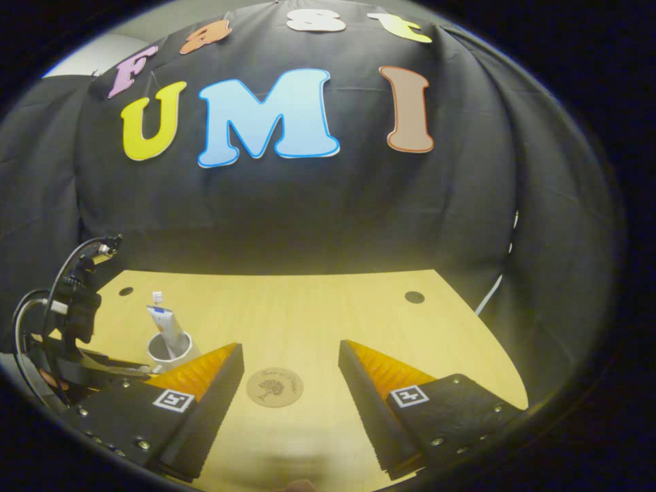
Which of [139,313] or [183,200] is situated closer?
[139,313]

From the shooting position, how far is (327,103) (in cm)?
44.2

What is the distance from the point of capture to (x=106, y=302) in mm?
375

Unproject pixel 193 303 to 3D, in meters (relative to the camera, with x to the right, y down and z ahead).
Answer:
(-0.339, 0.169, 0.465)

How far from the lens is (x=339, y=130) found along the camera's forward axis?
1.552 feet

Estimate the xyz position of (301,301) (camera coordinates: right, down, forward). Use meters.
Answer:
(-0.063, 0.153, 0.520)

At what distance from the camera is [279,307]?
1.606 ft

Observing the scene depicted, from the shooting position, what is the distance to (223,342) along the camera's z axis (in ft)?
1.170

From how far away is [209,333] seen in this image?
37.6 cm

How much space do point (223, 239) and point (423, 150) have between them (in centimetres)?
63.7

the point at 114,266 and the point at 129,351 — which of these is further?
the point at 114,266

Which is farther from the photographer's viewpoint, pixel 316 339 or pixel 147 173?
pixel 147 173

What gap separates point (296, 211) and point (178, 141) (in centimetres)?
42.5

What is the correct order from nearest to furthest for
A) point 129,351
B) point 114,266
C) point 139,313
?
point 129,351
point 139,313
point 114,266

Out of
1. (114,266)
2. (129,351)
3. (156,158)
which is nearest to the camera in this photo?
(129,351)

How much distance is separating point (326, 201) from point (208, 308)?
430 mm

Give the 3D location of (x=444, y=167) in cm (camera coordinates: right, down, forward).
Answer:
(34.1, -24.8, 52.6)

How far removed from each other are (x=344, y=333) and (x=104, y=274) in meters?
0.917

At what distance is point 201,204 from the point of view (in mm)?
542

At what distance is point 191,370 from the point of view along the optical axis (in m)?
0.085

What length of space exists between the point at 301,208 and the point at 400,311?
0.383m

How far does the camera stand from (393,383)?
8.7 centimetres

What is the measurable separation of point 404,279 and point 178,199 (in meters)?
0.721
